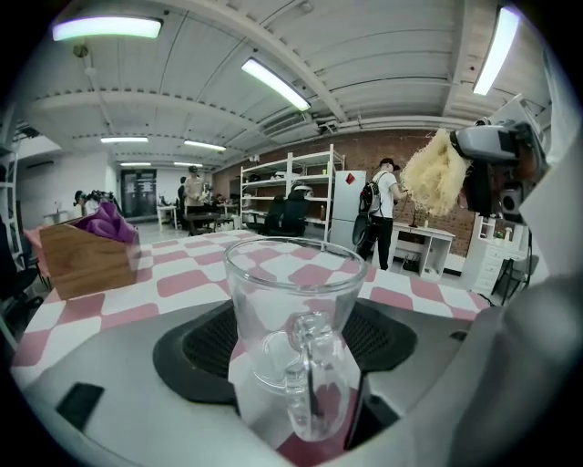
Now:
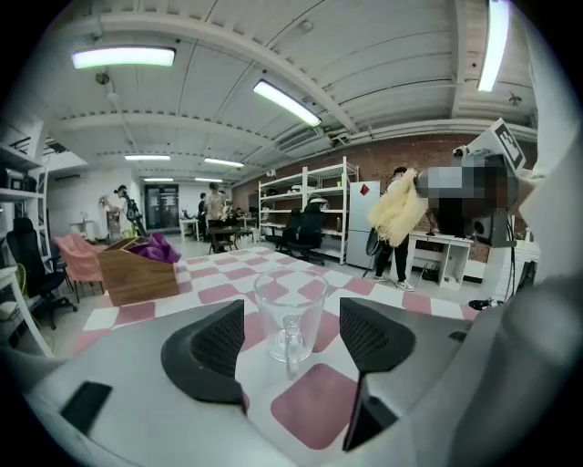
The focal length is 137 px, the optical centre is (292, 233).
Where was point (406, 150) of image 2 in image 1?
[394, 143]
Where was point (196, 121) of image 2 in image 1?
[177, 101]
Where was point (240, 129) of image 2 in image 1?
[223, 111]
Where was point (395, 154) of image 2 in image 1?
[383, 146]
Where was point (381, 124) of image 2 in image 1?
[370, 115]
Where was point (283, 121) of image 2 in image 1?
[271, 104]
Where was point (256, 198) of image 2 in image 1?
[238, 184]
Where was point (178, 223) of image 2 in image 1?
[155, 211]
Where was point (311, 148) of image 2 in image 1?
[297, 134]
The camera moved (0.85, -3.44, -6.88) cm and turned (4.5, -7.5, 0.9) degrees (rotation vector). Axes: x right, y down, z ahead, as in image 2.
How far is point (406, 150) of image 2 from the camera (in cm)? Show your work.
Same point in image 1: (394, 143)
Lens distortion: too large to triangulate
Depth by eye ~ 192.0 cm
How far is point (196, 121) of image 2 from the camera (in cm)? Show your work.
Same point in image 1: (177, 101)
Lens distortion: too large to triangulate
Depth by eye ~ 196.0 cm
